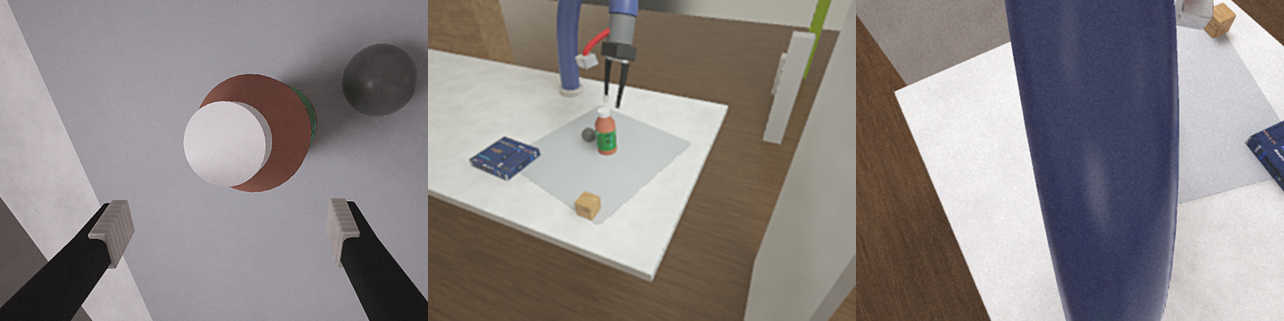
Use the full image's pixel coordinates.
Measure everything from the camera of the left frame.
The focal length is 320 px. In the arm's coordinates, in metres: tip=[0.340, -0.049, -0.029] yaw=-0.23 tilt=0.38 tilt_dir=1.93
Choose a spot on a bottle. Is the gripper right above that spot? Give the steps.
Bottle: pixel (246, 135)
Spot straight below the gripper: (254, 187)
Error right in the picture ≈ 0.004 m
Error up in the picture ≈ 0.027 m
Picture right, in the arm's axes = (cos(yaw), sin(yaw)) = (cos(-0.23), sin(-0.23)) = (0.974, -0.228)
Picture up, in the arm's axes = (-sin(yaw), cos(yaw)) = (0.228, 0.974)
Move = error right × picture right + error up × picture up = 0.004 × (0.974, -0.228) + 0.027 × (0.228, 0.974) = (0.010, 0.025) m
Target = tip + move = (0.340, -0.049) + (0.010, 0.025) = (0.350, -0.024) m
Distance to move = √(0.010² + 0.025²) = 0.027 m
Lined up (within 0.02 m)? 0.027 ≥ 0.02, so no
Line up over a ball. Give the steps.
Ball: pixel (380, 79)
Spot straight below the gripper: (254, 187)
Error right in the picture ≈ 0.057 m
Error up in the picture ≈ 0.049 m
Picture right, in the arm's axes = (cos(yaw), sin(yaw)) = (cos(-0.23), sin(-0.23)) = (0.974, -0.228)
Picture up, in the arm's axes = (-sin(yaw), cos(yaw)) = (0.228, 0.974)
Move = error right × picture right + error up × picture up = 0.057 × (0.974, -0.228) + 0.049 × (0.228, 0.974) = (0.067, 0.035) m
Target = tip + move = (0.340, -0.049) + (0.067, 0.035) = (0.407, -0.014) m
Distance to move = √(0.067² + 0.035²) = 0.076 m
Lined up already (within 0.02 m)? 0.076 ≥ 0.02, so no
